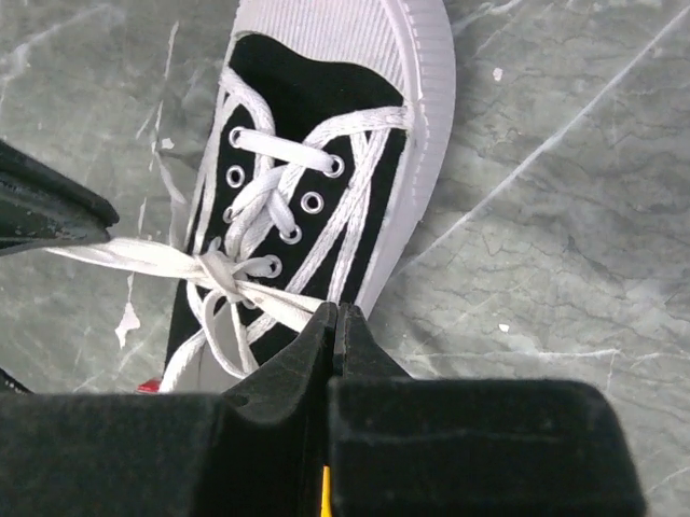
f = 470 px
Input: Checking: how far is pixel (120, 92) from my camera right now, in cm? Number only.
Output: 26.6
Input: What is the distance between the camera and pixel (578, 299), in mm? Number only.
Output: 193
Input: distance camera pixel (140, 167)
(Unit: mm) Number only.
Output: 275
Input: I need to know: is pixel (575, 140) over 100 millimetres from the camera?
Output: Yes
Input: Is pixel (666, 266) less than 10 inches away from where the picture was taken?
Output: Yes
